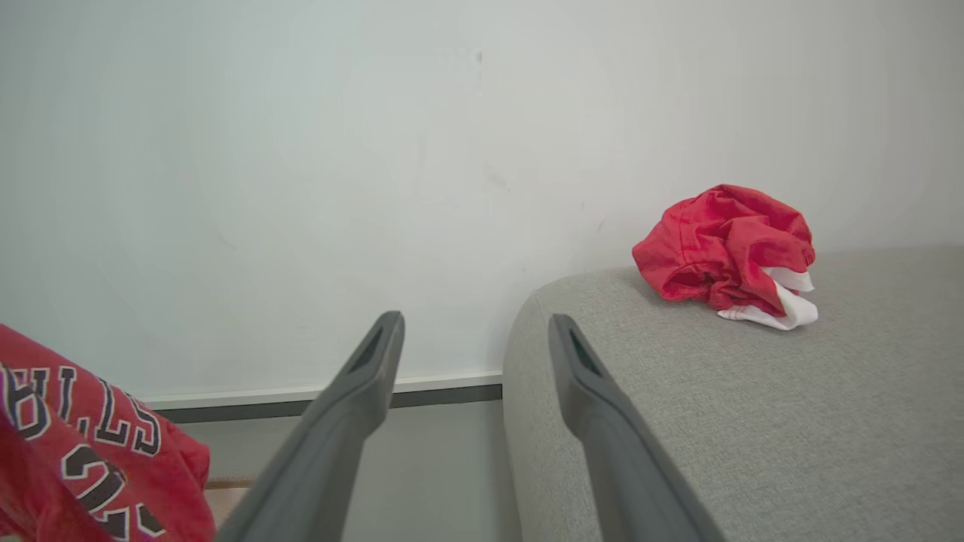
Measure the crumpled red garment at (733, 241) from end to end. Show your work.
Physical size ≈ 13.1 cm
Opposite edges: (718, 316), (745, 187)
Size in the image = √((745 - 718)² + (316 - 187)²) = 132 px
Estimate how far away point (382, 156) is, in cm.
51.7
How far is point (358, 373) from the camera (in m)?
0.08
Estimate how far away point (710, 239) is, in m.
0.34
